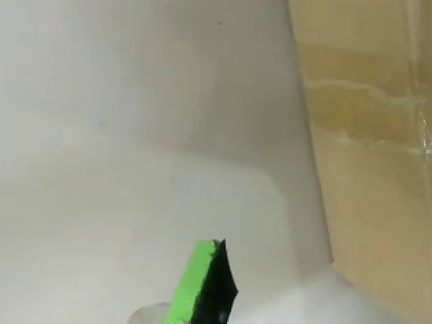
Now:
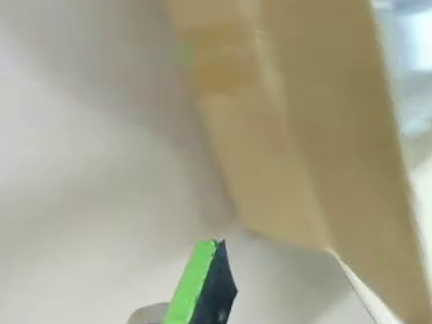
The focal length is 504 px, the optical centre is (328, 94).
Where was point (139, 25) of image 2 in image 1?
[253, 34]
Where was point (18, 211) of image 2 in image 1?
[75, 243]
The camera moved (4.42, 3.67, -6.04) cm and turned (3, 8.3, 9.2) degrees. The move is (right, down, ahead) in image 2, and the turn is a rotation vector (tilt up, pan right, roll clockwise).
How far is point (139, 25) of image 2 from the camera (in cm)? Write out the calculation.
Same point in image 1: (253, 34)
Lens distortion: too large to triangulate
Estimated depth ≈ 31.3 cm
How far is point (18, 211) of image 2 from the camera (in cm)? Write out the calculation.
Same point in image 1: (75, 243)
Lens distortion: too large to triangulate
Estimated depth ≈ 25.8 cm
